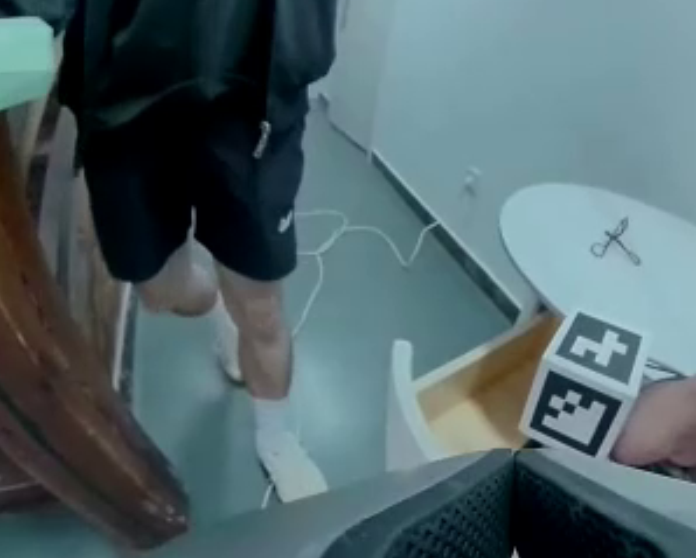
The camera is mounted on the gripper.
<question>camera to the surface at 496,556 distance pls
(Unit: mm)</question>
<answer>Somewhere near 81 mm.</answer>
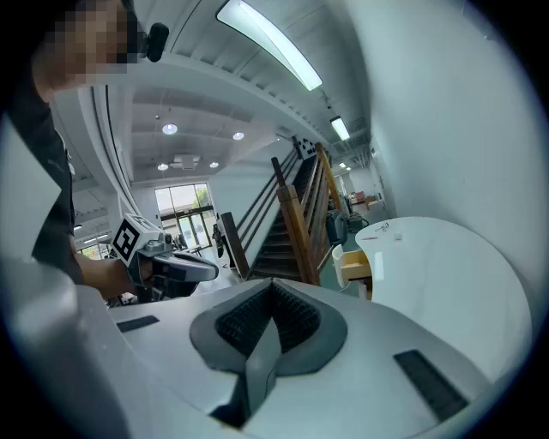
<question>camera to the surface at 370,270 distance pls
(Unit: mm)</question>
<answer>Somewhere near 655 mm.</answer>
